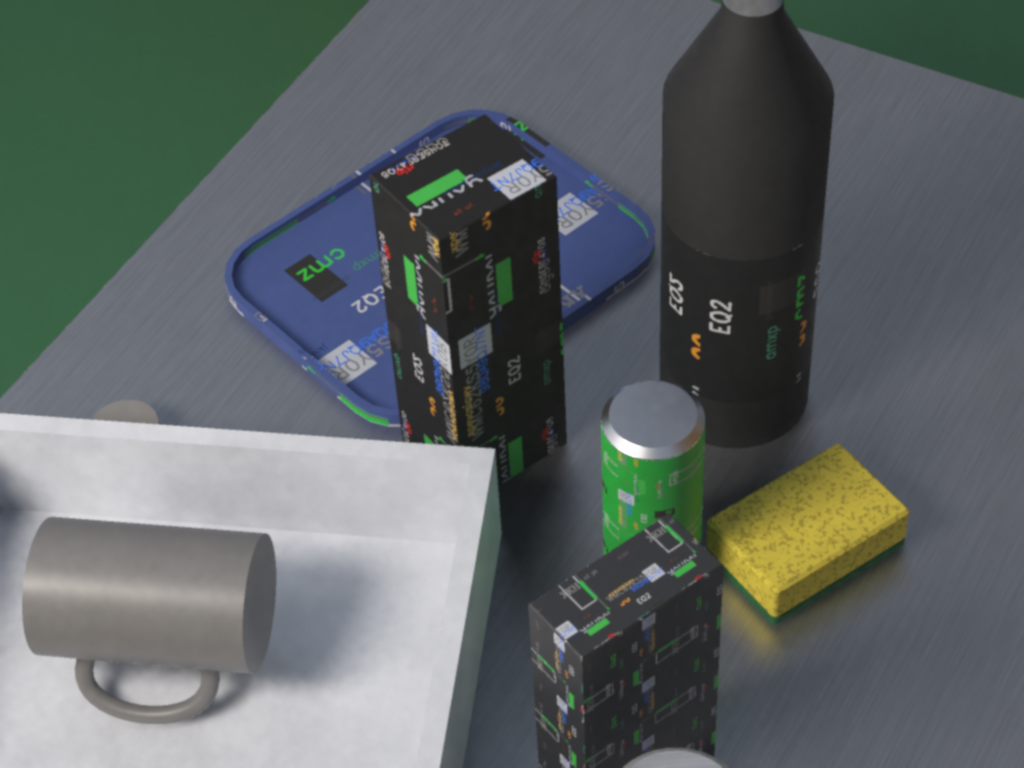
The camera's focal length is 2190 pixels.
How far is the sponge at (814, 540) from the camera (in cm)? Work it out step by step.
Real size ~ 6.7 cm
Endpoints: (776, 479), (841, 583)
Apparent size = sqrt((841 - 776)**2 + (583 - 479)**2) = 123 px
Depth = focal length * real size / apparent size = 2190 * 6.7 / 123 = 119.3 cm
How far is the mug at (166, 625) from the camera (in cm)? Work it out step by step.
Real size ~ 12.7 cm
Endpoints: (22, 614), (270, 633)
Apparent size = sqrt((270 - 22)**2 + (633 - 614)**2) = 249 px
Depth = focal length * real size / apparent size = 2190 * 12.7 / 249 = 111.7 cm
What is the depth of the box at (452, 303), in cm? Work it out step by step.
Real size ~ 9.7 cm
Endpoints: (386, 312), (560, 290)
Apparent size = sqrt((560 - 386)**2 + (312 - 290)**2) = 175 px
Depth = focal length * real size / apparent size = 2190 * 9.7 / 175 = 121.4 cm
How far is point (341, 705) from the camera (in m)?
1.163
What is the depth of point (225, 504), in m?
1.231
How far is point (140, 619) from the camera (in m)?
1.105
